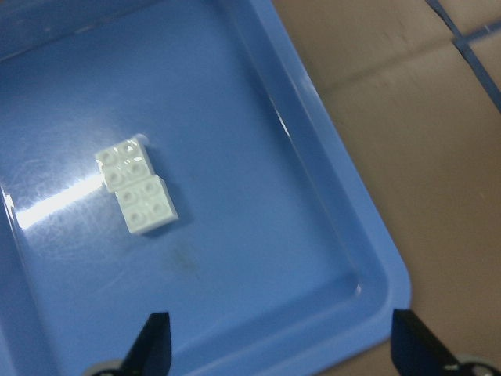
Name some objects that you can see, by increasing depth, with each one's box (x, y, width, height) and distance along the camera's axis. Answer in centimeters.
white toy brick: [115, 175, 63, 60], 25.3 cm
white toy brick: [96, 138, 58, 55], 25.7 cm
blue plastic tray: [0, 0, 410, 376], 26.4 cm

